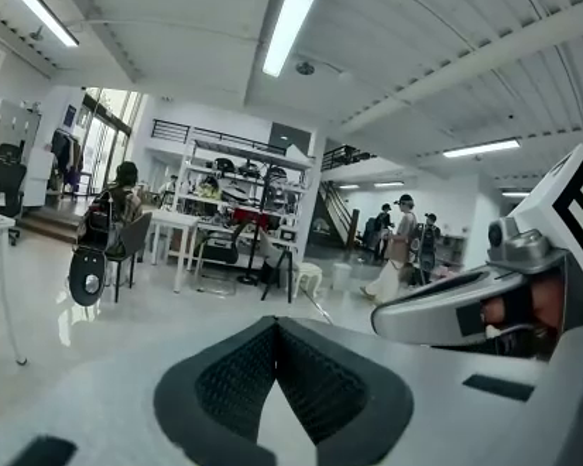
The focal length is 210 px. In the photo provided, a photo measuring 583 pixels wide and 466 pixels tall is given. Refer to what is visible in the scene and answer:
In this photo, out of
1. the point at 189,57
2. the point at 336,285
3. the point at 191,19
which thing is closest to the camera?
the point at 191,19

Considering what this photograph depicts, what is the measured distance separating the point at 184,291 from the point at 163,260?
39.62 inches

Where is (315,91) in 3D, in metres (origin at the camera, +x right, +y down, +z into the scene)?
(0.384, -2.064, 2.736)

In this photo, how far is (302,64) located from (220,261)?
7.387 ft

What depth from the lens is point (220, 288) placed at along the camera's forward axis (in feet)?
8.113

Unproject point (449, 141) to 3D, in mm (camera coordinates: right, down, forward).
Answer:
(2890, -1568, 3217)

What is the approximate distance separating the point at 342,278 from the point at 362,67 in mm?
3001

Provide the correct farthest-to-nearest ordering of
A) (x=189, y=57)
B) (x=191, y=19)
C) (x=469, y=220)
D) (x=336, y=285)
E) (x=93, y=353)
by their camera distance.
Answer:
1. (x=469, y=220)
2. (x=336, y=285)
3. (x=189, y=57)
4. (x=191, y=19)
5. (x=93, y=353)

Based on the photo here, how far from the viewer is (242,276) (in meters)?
3.051

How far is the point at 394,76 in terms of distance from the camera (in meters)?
2.050

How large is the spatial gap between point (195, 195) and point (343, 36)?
2.624 m

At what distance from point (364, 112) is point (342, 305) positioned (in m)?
2.928

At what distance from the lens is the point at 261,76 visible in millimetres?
2535

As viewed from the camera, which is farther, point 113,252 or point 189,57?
point 189,57

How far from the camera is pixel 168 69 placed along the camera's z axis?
240.2 centimetres

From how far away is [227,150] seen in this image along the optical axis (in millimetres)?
2983

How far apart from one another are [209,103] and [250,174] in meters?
1.508

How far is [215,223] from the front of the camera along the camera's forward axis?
2.962 meters

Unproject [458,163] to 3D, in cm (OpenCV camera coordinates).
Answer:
(377.2, -147.5, 404.0)

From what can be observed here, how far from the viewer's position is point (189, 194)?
2.762 meters

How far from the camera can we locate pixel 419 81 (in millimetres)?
1939

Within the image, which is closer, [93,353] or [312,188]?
[93,353]

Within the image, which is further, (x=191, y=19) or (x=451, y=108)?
(x=451, y=108)
